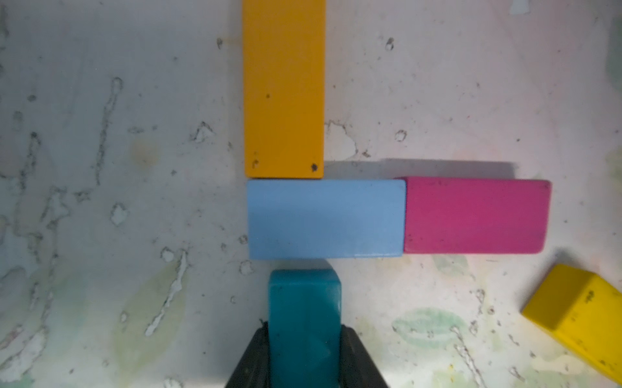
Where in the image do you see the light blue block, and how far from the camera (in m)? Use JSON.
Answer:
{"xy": [326, 219], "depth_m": 0.080}

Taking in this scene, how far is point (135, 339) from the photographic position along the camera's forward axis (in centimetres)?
9.5

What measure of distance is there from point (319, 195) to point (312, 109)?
28 millimetres

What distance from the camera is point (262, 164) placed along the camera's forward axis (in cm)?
7.7

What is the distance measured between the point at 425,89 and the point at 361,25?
0.118ft

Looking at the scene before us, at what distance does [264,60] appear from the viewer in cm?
7.3

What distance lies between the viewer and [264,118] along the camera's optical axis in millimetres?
75

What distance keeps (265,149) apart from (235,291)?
2.35 inches

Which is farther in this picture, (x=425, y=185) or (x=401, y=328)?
(x=401, y=328)

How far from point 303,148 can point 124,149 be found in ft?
0.24

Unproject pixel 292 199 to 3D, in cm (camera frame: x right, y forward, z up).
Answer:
(-0.5, 7.9, 0.1)

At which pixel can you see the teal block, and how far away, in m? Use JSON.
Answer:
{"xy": [304, 322], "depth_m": 0.081}

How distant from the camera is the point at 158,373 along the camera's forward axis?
0.10 metres

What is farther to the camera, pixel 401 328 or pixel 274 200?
pixel 401 328

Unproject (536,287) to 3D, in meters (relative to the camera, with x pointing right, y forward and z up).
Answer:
(0.110, 0.104, -0.038)

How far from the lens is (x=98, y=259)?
91mm

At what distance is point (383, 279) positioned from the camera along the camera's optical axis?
0.10m

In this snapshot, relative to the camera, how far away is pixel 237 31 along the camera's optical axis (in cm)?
8.5
